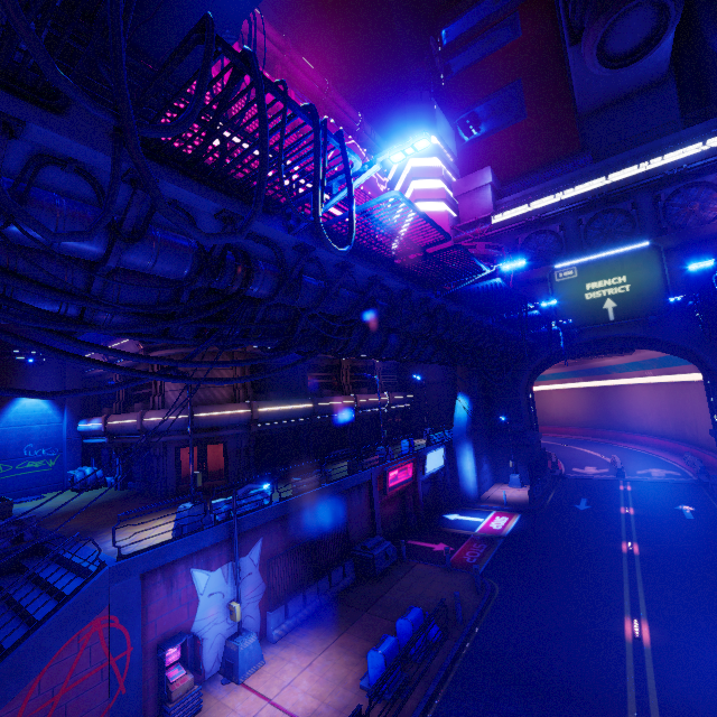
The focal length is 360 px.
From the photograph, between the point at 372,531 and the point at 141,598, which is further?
the point at 372,531

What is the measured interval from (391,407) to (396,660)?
950 inches

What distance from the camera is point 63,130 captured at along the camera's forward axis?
4.48 m

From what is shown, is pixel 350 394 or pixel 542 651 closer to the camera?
pixel 542 651

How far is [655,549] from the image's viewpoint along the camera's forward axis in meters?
18.0

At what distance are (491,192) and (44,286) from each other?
39.3m

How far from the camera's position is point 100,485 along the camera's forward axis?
23625 mm

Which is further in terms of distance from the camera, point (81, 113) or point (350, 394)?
point (350, 394)

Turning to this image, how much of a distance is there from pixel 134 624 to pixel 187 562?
1.95 m

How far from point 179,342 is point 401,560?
16.9 m

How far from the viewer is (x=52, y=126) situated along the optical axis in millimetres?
4387

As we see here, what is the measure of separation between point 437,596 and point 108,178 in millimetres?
17665

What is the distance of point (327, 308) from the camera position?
1038 cm

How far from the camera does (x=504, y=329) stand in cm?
2244

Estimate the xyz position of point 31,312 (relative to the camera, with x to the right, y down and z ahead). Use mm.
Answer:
(-5174, -737, 5680)

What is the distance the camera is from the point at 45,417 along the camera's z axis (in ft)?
78.9

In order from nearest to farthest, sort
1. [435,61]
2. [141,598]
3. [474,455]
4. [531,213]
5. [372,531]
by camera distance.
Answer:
[141,598] < [372,531] < [474,455] < [531,213] < [435,61]

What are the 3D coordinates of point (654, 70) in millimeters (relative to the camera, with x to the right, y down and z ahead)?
(27767, -27032, 33594)

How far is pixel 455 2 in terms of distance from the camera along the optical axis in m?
53.9

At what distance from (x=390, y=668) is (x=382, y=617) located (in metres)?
4.68

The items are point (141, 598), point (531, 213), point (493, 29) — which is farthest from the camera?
point (493, 29)

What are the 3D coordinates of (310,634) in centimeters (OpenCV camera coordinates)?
(-179, 1037, 1346)

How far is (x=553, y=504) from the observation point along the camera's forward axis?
85.5ft
